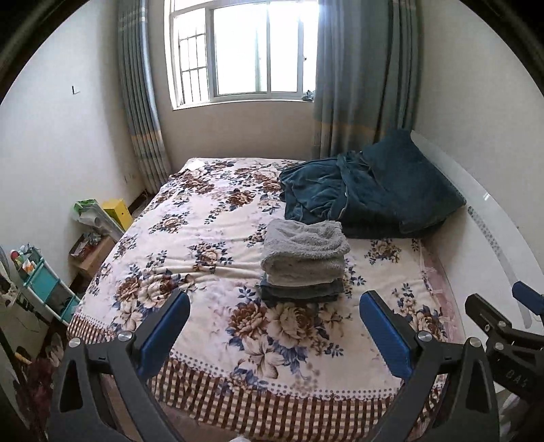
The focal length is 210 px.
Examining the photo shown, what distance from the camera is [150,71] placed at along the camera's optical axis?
1.408m

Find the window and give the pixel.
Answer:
[241, 51]

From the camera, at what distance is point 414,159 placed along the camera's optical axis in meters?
1.045

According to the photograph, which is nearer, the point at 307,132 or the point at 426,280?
the point at 426,280

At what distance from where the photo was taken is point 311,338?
0.681m

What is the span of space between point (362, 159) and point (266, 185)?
72.3cm

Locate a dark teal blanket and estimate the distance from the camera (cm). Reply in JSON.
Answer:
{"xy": [370, 190], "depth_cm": 110.5}

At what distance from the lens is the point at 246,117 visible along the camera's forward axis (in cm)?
179.6

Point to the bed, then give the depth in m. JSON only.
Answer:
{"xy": [204, 238], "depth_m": 1.065}

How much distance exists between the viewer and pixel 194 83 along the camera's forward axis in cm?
177.3

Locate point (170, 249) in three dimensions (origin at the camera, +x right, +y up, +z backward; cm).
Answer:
(-56.4, -11.7, -99.1)

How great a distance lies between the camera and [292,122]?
1773 mm

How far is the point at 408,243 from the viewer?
104.6 cm

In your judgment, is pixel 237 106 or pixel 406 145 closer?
pixel 406 145

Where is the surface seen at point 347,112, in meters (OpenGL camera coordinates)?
(0.639, 1.039, -1.589)

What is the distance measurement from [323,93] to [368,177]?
36.09 inches

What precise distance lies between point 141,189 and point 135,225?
1.466 m

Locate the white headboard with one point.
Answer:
(483, 218)

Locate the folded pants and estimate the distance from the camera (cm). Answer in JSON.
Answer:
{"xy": [304, 260], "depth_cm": 70.3}

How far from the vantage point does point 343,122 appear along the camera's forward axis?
1654 millimetres

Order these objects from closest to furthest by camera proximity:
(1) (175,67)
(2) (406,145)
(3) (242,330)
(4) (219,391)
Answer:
(4) (219,391)
(3) (242,330)
(2) (406,145)
(1) (175,67)

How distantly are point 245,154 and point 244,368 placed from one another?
6.372 feet
